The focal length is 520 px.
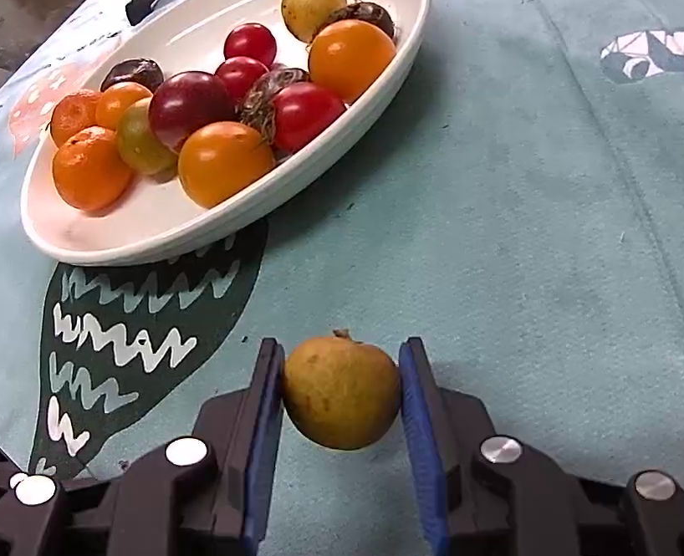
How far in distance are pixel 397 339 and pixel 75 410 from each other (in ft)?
0.460

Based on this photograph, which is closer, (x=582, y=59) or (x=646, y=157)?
(x=646, y=157)

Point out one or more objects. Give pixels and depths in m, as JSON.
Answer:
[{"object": "yellow-green fruit", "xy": [340, 390], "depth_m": 0.110}, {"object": "white plate", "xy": [150, 247], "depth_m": 0.178}]

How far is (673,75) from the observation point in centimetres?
14.7

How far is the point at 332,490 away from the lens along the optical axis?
0.137 metres

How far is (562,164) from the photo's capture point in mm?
164

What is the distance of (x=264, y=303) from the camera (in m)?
0.186

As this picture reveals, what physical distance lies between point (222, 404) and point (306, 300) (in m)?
0.082

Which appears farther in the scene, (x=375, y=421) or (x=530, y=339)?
(x=530, y=339)

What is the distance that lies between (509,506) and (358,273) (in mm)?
112

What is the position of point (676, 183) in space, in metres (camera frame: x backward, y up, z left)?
(-0.137, 0.027, -0.107)

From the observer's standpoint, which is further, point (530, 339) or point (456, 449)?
point (530, 339)

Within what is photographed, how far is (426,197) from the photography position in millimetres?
182

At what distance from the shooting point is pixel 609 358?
0.407 feet

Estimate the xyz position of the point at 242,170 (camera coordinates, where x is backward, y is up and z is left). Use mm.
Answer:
(-186, 40, 37)

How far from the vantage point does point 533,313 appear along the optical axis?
0.465 ft

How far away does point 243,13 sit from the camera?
0.318 meters

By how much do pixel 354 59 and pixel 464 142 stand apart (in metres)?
0.056
